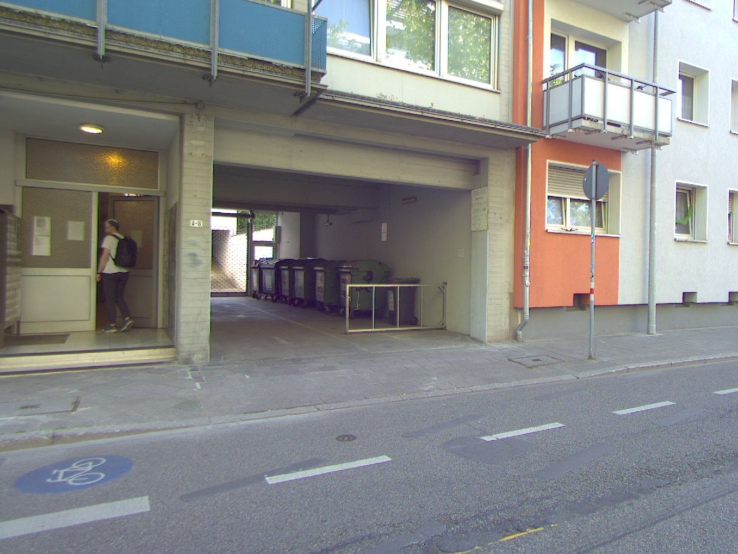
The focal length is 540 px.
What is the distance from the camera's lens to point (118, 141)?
31.6ft

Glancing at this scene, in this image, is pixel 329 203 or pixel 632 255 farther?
pixel 329 203

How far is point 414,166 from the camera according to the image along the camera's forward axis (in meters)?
9.80

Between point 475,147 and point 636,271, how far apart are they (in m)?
4.86

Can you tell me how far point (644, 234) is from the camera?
11.4 meters

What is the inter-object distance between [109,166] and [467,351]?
22.2 ft

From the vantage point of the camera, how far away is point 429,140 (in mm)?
9316

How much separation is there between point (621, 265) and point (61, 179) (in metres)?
10.7

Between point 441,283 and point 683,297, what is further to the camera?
point 683,297

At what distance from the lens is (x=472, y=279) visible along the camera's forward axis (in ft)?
33.4

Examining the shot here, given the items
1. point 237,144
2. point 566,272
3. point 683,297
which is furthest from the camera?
point 683,297

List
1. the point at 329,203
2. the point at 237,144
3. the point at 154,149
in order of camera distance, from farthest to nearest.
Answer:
1. the point at 329,203
2. the point at 154,149
3. the point at 237,144

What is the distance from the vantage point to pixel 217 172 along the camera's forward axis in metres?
12.9

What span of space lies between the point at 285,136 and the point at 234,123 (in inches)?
31.6

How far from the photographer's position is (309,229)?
19623 millimetres

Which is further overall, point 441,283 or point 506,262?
point 441,283

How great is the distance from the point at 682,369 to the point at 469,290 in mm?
3957

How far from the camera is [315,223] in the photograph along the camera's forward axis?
19.2 m

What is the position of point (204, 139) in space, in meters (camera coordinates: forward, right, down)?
(7.83, -2.29, -1.87)

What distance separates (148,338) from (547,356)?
6.13m

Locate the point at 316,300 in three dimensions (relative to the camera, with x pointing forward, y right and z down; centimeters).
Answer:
(1559, -147, 65)

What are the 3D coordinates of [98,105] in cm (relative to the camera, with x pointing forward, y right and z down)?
(753, -357, -220)

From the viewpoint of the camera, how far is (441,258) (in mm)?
11521
